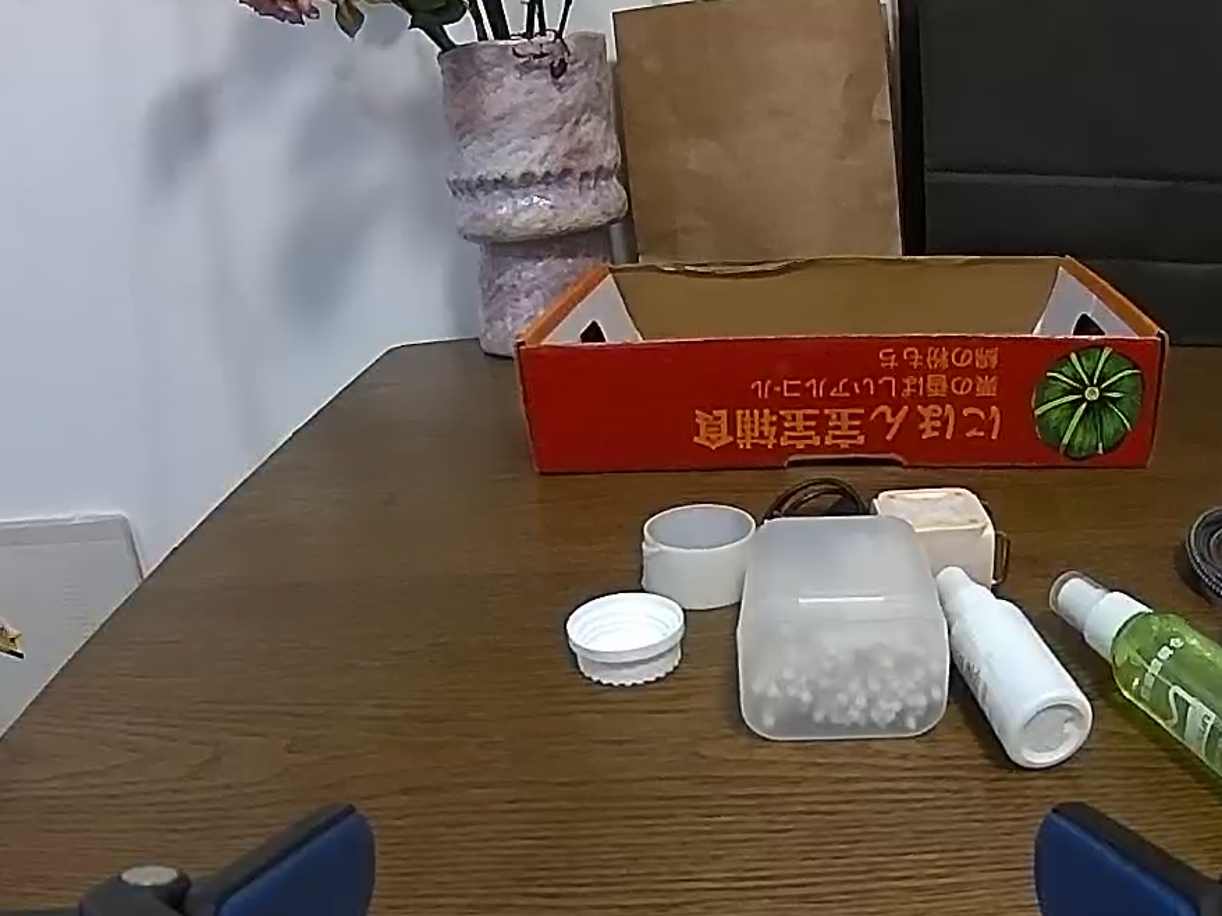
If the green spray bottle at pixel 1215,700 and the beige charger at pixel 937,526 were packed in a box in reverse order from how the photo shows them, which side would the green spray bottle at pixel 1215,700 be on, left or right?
left
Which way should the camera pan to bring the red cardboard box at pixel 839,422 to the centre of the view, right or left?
right
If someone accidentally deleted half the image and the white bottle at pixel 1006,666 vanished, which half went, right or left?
right
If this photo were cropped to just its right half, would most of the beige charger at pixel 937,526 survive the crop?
yes
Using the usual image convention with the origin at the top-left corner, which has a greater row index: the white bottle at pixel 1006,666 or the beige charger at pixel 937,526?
the white bottle
